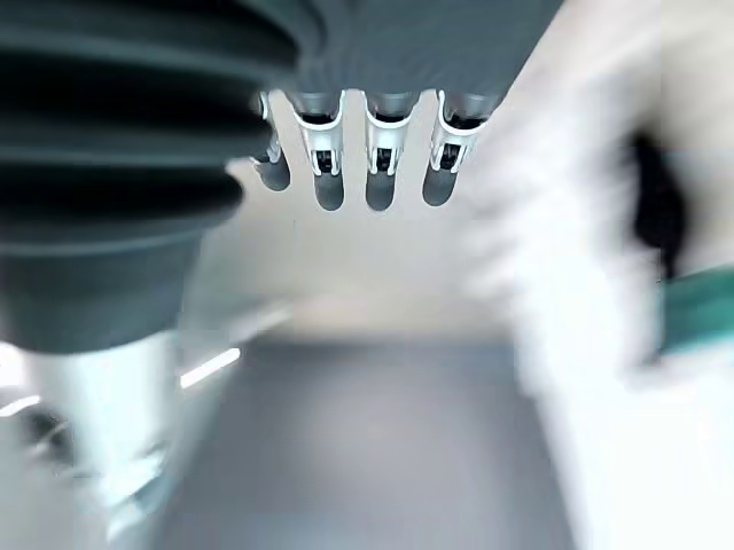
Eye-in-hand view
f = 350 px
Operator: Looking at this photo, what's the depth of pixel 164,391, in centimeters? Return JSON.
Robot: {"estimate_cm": 16.5}
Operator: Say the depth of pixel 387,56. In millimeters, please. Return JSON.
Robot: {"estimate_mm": 66}
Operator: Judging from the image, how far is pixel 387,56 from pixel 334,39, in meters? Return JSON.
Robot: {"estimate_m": 0.011}
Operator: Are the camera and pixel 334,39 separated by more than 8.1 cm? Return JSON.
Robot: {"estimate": false}
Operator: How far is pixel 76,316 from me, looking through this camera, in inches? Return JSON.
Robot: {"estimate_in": 4.3}
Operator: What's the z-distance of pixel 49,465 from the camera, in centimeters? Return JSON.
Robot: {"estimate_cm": 22.5}
